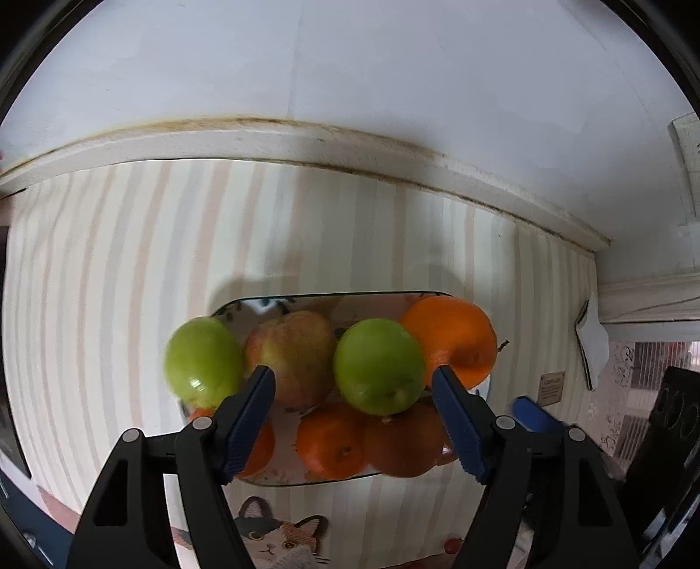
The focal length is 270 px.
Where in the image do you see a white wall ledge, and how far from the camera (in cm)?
(306, 145), 20.4 cm

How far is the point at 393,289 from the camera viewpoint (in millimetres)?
245

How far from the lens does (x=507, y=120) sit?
5.97 inches

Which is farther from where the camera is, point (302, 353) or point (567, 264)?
point (567, 264)

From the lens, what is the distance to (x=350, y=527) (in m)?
0.21

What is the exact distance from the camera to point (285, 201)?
0.23 meters

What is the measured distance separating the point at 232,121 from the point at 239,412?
220 mm

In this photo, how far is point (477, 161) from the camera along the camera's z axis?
0.22 metres

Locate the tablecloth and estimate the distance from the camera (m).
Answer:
[131, 263], 0.185 m

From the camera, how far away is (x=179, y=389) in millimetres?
127

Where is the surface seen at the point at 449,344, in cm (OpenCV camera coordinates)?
(6.4, 3.1, 16.6)

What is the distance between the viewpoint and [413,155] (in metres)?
0.21

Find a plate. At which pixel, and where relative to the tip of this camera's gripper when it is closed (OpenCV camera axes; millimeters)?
(245, 307), offset (-78, -28, 56)

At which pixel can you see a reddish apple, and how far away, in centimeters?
(291,357), 15.2 centimeters

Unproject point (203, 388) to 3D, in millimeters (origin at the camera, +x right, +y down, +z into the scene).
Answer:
(-85, 52, 129)

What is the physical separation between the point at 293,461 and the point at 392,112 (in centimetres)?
29.7

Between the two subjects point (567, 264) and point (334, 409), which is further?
point (567, 264)

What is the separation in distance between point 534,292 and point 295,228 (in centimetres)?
30.3

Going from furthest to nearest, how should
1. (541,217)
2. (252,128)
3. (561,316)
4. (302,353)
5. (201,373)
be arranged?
1. (561,316)
2. (541,217)
3. (252,128)
4. (302,353)
5. (201,373)

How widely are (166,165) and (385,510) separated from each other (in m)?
0.43

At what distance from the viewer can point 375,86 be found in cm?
14.6
